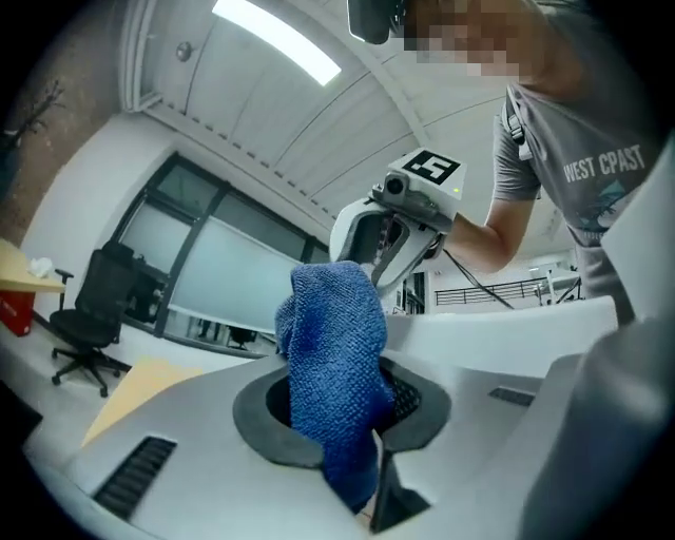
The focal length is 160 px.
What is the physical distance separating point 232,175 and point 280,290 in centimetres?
185.9

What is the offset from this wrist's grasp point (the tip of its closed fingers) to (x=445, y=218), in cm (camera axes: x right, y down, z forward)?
(10.6, -10.8, 3.8)

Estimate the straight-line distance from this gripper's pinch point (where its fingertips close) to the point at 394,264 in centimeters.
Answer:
7.2

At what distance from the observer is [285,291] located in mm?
2493

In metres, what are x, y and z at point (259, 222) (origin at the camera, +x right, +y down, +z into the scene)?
(-1.297, -0.780, 2.404)

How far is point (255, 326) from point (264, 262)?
971 mm

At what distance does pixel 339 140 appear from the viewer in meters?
1.544

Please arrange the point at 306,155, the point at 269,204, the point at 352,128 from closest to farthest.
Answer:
the point at 352,128
the point at 306,155
the point at 269,204

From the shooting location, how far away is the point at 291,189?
7.543 ft

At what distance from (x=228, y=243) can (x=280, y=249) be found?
85.3cm

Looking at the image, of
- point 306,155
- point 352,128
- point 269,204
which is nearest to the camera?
point 352,128

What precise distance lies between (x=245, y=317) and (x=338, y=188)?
2.301m

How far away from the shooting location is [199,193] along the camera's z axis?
1718 mm

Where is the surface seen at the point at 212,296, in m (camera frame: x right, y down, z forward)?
(-1.628, 0.355, 1.723)

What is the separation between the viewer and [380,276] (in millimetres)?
126

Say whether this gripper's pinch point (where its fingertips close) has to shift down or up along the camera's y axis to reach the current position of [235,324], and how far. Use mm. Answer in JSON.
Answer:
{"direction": "down", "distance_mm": 693}

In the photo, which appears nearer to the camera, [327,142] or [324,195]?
[327,142]

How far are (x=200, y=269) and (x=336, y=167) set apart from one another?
220.4 cm

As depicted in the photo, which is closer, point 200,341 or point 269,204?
point 200,341

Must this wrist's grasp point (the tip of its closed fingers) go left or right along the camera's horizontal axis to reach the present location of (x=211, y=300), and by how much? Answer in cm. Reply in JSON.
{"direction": "left", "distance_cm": 163.9}

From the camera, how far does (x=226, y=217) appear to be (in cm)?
201.6

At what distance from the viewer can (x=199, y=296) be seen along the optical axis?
1.602 metres

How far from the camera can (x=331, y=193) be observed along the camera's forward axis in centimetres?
233.8

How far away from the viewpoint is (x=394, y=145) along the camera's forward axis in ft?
4.810

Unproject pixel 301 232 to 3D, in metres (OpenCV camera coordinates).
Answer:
(-0.709, -0.690, 2.892)

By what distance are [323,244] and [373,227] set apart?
3.113 m

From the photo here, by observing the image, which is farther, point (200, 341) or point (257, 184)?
point (257, 184)
